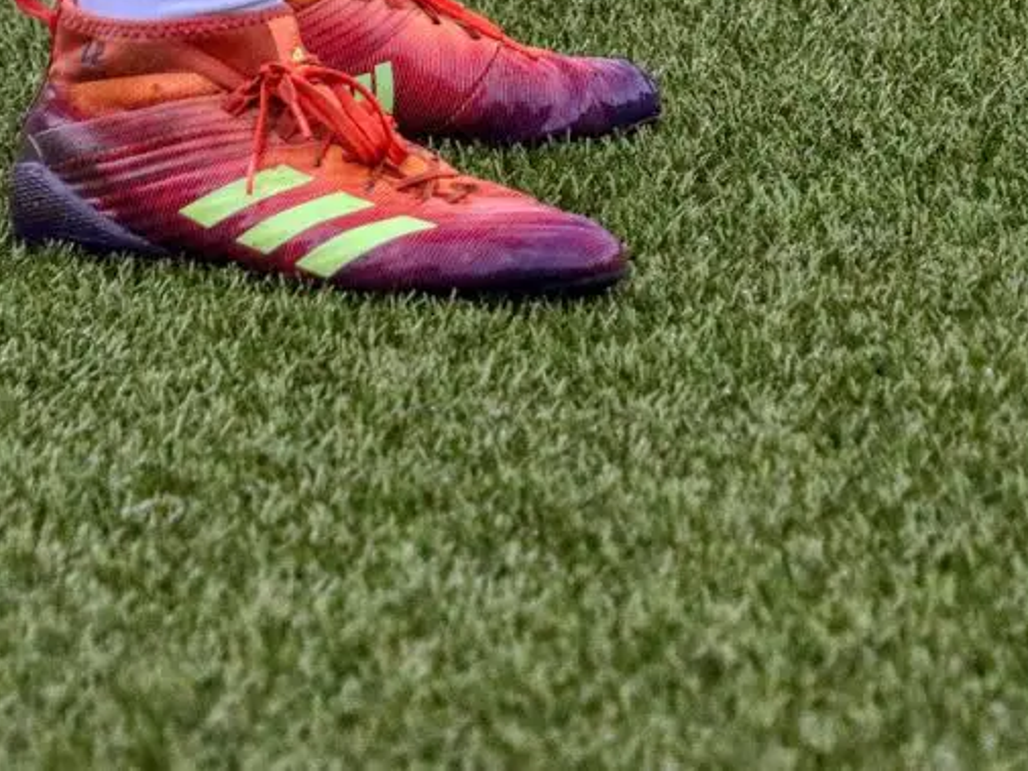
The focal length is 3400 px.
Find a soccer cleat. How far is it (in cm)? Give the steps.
Pixel: (265, 167)
Endpoints: (39, 96), (619, 275)
Span in the image = √((619 - 39)² + (275 - 96)²) = 607 px
Actual span ≈ 28.0 cm
Depth = focal length · actual span / span in the image = 3400 · 28.0 / 607 = 156.8 cm
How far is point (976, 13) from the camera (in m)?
1.830
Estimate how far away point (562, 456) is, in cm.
144.0
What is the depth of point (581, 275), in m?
1.538
